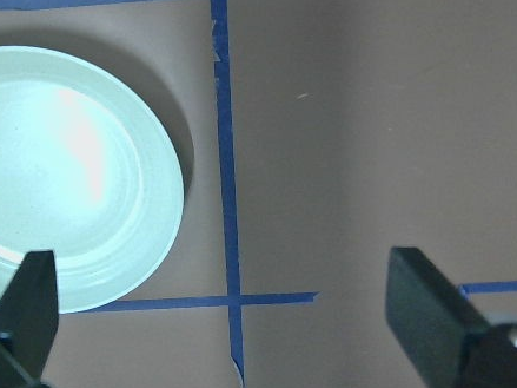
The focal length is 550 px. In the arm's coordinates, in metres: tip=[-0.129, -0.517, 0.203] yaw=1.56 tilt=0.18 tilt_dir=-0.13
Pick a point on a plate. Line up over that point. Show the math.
Plate: pixel (32, 178)
Spot straight below the gripper: (212, 68)
Gap right in the picture ~ -0.122 m
Gap up in the picture ~ -0.076 m
Picture right, in the arm's axes = (cos(yaw), sin(yaw)) = (cos(1.56), sin(1.56)) = (0.011, 1.000)
Picture up, in the arm's axes = (-sin(yaw), cos(yaw)) = (-1.000, 0.011)
Move = gap right * picture right + gap up * picture up = -0.122 * (0.011, 1.000) + (-0.076) * (-1.000, 0.011) = (0.075, -0.123) m
New position = tip + move = (-0.129, -0.517) + (0.075, -0.123) = (-0.054, -0.640) m
Length of the move = sqrt(0.075**2 + (-0.123)**2) = 0.144 m
Lined up already (within 0.02 m)? 0.144 >= 0.02, so no
